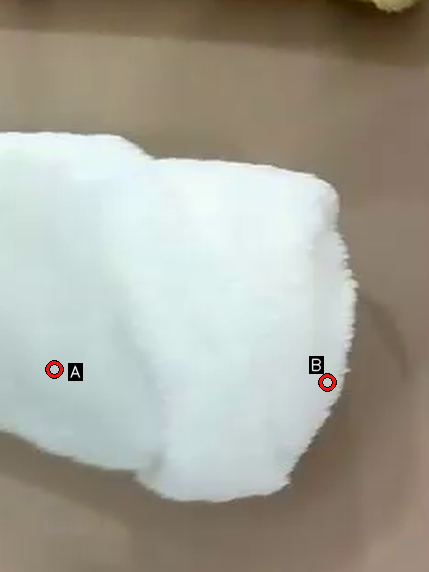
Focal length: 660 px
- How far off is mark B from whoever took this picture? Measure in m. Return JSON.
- {"answer_m": 0.139}
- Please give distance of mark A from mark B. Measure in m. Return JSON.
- {"answer_m": 0.057}
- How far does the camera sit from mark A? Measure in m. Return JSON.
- {"answer_m": 0.131}
